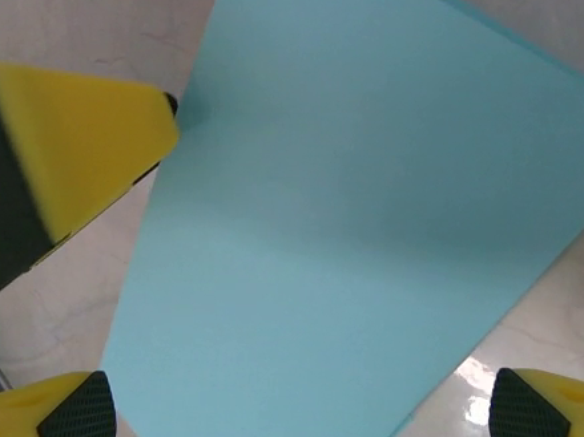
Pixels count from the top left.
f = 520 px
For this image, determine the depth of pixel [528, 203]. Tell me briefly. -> I'd estimate 11.6 centimetres.
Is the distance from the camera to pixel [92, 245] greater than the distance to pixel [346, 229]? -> Yes
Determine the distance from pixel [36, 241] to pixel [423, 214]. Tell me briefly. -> approx 8.5 centimetres
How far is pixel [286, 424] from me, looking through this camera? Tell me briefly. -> Roughly 16.9 centimetres from the viewpoint.
